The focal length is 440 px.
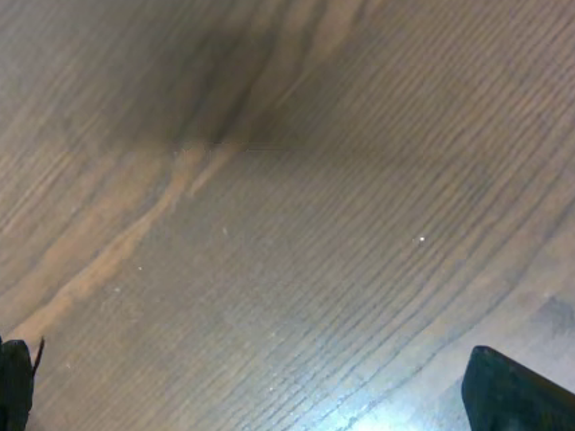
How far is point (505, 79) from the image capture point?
0.828 feet

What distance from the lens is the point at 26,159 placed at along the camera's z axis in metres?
0.29

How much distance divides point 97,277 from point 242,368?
112mm

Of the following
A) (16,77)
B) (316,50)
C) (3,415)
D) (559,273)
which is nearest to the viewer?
(3,415)

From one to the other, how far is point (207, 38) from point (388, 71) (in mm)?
116

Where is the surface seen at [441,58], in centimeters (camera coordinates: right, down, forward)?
(8.7, -9.0, 25.8)

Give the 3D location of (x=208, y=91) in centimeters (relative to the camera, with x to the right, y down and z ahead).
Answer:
(-5.0, -7.9, 27.5)

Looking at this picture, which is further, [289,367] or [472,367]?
[289,367]

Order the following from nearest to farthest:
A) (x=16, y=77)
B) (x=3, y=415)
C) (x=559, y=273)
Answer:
(x=3, y=415) < (x=559, y=273) < (x=16, y=77)

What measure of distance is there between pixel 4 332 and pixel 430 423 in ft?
0.91

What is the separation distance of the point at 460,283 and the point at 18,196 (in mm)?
289

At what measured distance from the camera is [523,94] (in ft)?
0.82

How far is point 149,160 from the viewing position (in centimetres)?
27.7

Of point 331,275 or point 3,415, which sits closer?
point 3,415

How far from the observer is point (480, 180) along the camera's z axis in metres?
0.25

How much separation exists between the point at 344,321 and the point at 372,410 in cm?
5.1

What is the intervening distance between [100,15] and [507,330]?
12.60 inches

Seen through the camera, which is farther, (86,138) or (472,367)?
(86,138)

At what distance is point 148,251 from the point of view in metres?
0.27

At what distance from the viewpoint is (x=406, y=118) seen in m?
0.26

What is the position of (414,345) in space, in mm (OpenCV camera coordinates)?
(70, 72, 248)

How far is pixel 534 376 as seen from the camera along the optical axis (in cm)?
8.1

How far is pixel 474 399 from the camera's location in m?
0.10
